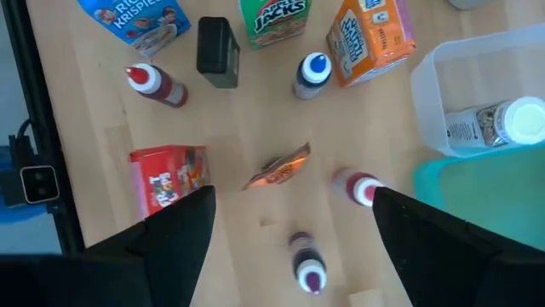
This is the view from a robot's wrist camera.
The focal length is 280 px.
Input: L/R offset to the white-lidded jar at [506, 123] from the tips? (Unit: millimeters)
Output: right 208
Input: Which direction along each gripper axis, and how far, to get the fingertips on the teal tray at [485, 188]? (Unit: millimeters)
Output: right 274, down 119, forward 229
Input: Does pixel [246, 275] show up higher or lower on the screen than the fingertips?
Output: lower
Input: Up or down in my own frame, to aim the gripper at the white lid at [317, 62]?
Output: up
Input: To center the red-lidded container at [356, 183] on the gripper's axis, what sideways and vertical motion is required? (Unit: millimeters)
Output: right 75, down 73
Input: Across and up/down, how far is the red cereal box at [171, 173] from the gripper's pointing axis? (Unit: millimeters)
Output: left 98, down 47
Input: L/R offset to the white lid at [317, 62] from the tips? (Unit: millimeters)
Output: right 33
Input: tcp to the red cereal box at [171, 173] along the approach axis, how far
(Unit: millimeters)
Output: 123
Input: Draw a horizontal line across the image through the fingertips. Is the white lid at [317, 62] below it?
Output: no
